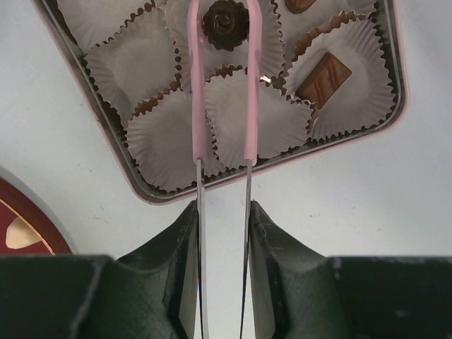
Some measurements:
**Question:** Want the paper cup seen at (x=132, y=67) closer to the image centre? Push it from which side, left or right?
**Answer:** left

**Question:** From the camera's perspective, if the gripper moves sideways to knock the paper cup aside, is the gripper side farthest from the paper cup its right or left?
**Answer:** right

